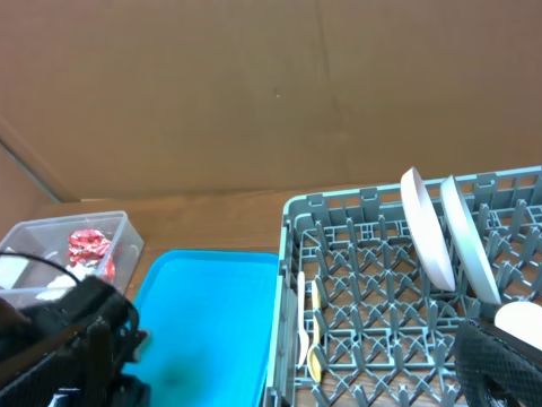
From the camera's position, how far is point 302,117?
0.69 m

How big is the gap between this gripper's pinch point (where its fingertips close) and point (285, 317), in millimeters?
473

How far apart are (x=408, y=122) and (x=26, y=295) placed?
2.677ft

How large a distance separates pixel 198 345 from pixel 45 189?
2.513 feet

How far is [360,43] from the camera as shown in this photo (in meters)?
0.56

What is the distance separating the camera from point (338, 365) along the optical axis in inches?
21.05

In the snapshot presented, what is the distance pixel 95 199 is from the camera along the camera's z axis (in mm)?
1053

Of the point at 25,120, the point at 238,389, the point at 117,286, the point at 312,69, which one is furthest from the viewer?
the point at 25,120

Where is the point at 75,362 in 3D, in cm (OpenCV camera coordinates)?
(-4.3, 3.5, 8.1)

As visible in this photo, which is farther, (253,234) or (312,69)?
(253,234)

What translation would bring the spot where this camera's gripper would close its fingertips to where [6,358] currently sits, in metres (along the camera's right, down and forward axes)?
(-0.226, 0.096, 0.218)

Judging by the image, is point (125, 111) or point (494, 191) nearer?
point (494, 191)

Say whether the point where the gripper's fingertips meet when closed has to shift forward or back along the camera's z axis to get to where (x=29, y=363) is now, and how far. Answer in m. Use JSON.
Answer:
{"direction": "back", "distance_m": 0.027}

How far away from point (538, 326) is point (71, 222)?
0.87 metres

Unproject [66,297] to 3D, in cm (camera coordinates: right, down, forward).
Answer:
(-21.8, 10.0, 39.5)

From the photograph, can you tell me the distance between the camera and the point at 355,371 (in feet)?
1.73

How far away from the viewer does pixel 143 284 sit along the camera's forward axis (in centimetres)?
74.6

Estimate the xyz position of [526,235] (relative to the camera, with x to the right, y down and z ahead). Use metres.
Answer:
(0.424, 0.053, 0.589)

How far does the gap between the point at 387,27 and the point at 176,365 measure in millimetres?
635

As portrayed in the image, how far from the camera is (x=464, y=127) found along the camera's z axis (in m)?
0.63

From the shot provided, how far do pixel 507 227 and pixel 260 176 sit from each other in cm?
49.3

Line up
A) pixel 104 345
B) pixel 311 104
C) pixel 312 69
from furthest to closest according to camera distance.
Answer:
pixel 311 104, pixel 312 69, pixel 104 345

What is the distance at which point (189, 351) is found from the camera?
2.086 ft

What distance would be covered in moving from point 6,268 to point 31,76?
42.8cm

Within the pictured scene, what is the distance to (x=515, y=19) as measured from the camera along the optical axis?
490 millimetres

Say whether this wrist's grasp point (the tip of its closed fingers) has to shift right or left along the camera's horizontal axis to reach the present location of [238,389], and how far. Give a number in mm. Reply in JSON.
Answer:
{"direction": "left", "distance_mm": 52}

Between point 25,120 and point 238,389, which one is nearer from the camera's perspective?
point 238,389
